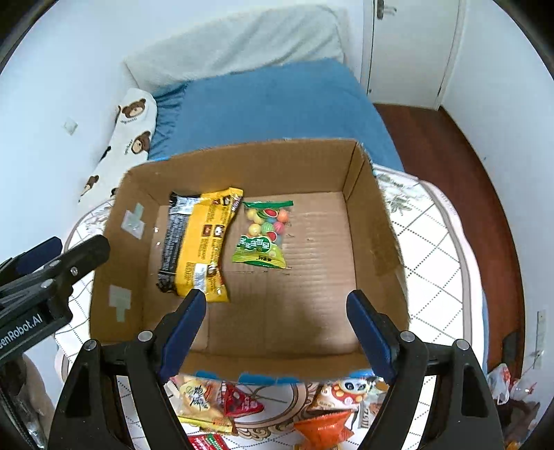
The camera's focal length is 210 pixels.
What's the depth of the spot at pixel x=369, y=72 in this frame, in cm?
116.5 centimeters
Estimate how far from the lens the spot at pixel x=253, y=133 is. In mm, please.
819 millimeters
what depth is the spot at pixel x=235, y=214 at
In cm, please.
30.4 centimeters
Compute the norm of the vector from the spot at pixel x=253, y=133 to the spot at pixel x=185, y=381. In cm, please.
85.6 centimeters
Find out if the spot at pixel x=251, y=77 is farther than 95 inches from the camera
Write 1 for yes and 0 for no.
0
